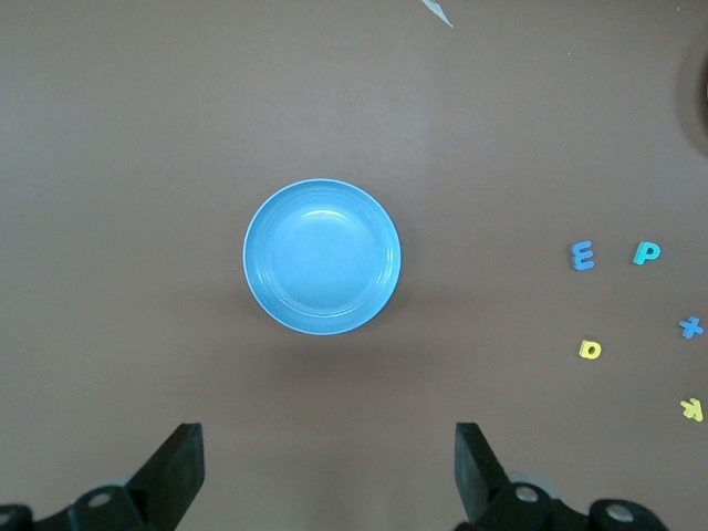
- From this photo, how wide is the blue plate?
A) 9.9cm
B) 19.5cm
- B)
